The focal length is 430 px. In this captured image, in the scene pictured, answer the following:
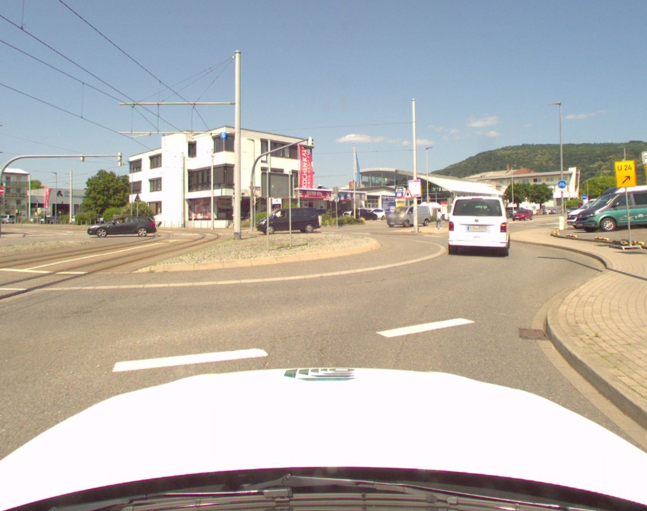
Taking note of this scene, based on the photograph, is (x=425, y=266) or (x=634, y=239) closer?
(x=425, y=266)

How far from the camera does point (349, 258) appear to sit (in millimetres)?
13246

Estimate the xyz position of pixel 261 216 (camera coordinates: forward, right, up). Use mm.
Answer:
(44473, -6506, 4081)

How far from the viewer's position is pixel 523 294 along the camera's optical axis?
7.79 metres

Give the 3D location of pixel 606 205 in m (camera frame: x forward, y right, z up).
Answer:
(21.72, 14.10, 2.52)

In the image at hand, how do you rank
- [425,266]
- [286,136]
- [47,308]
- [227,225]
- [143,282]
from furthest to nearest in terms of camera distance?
[286,136] → [227,225] → [425,266] → [143,282] → [47,308]

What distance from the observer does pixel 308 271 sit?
10545 mm

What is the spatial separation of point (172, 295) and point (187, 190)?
156 ft

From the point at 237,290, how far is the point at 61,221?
80322 mm

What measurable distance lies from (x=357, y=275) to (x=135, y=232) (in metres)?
25.1

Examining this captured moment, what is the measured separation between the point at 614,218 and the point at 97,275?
2317 centimetres

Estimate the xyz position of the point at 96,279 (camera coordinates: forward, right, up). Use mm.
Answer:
(10151, -5375, -525)

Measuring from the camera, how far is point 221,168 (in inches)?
1889

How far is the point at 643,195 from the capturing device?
12.1 m

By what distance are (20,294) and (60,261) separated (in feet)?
20.4

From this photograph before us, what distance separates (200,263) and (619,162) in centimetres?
1410

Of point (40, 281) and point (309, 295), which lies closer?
point (309, 295)

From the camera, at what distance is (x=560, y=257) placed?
45.3 feet

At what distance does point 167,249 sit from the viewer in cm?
1927

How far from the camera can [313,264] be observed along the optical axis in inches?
460

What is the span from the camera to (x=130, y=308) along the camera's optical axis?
6.85 meters

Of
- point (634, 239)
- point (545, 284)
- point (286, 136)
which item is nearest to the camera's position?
point (545, 284)
